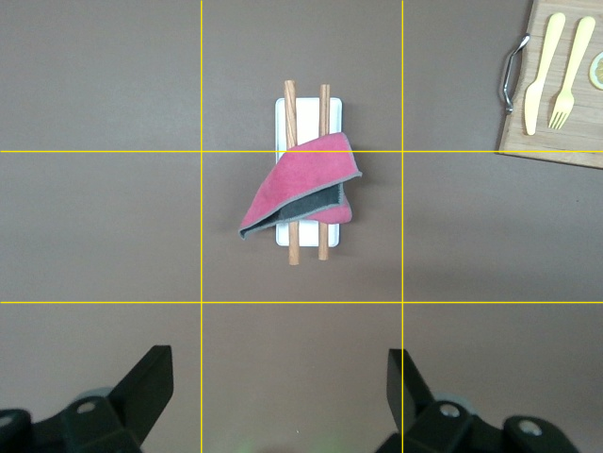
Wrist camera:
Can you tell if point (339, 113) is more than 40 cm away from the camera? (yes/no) Yes.
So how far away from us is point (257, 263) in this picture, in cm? 63.9
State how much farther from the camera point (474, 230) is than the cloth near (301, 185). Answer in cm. 13.8
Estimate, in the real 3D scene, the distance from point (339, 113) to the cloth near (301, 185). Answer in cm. 17.7
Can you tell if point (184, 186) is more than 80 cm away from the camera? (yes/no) No.
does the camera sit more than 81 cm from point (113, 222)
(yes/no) No.
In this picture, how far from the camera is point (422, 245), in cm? 62.0
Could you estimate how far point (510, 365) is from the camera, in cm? 64.8
